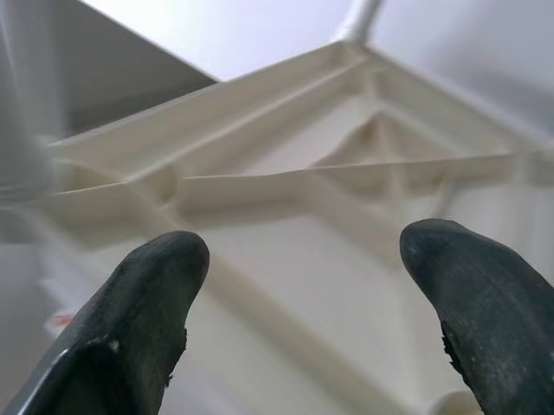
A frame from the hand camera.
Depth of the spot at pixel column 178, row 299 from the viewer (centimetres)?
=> 8.2cm
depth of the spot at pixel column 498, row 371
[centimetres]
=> 6.3cm
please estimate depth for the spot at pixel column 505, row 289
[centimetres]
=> 6.3cm
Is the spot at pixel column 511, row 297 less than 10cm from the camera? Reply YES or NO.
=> YES
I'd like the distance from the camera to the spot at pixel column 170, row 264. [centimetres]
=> 7.8cm
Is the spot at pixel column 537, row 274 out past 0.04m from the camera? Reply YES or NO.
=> YES
